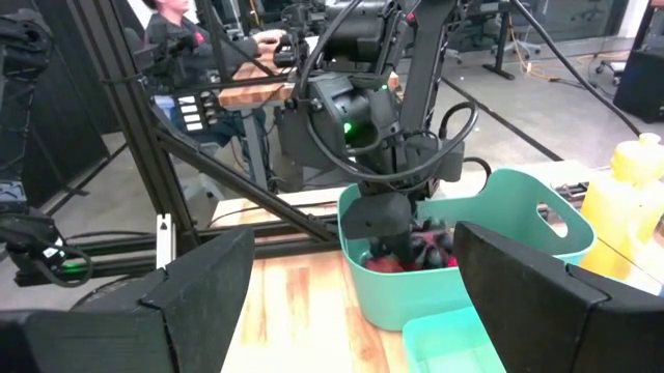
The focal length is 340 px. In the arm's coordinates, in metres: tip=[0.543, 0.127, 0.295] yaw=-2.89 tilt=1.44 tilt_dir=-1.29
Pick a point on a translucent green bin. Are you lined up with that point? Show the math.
Translucent green bin: at (399, 296)
Spot straight below the gripper: below the picture
Offset right in the picture: about 0.033 m
Offset up in the picture: about 0.167 m
Picture right, in the arm's axes = (cos(yaw), sin(yaw)) = (cos(-2.89), sin(-2.89)) = (-0.969, -0.249)
Picture up, in the arm's axes = (-sin(yaw), cos(yaw)) = (0.249, -0.969)
Move = offset right * picture right + offset up * picture up = 0.033 * (-0.969, -0.249) + 0.167 * (0.249, -0.969) = (0.010, -0.170) m
Target = tip + move = (0.543, 0.127) + (0.010, -0.170) = (0.553, -0.043) m
Length of the move = sqrt(0.010^2 + (-0.170)^2) = 0.170 m
Lined up (within 0.02 m)? 0.170 >= 0.02, so no
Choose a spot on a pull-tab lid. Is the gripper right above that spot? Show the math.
Pull-tab lid: at (637, 161)
Spot straight below the gripper: below the picture
Offset right in the picture: about 0.303 m
Offset up in the picture: about 0.240 m
Picture right, in the arm's axes = (cos(yaw), sin(yaw)) = (cos(-2.89), sin(-2.89)) = (-0.969, -0.249)
Picture up, in the arm's axes = (-sin(yaw), cos(yaw)) = (0.249, -0.969)
Move = offset right * picture right + offset up * picture up = 0.303 * (-0.969, -0.249) + 0.240 * (0.249, -0.969) = (-0.234, -0.308) m
Target = tip + move = (0.543, 0.127) + (-0.234, -0.308) = (0.309, -0.181) m
Length of the move = sqrt((-0.234)^2 + (-0.308)^2) = 0.387 m
Lined up (within 0.02 m)? 0.387 >= 0.02, so no
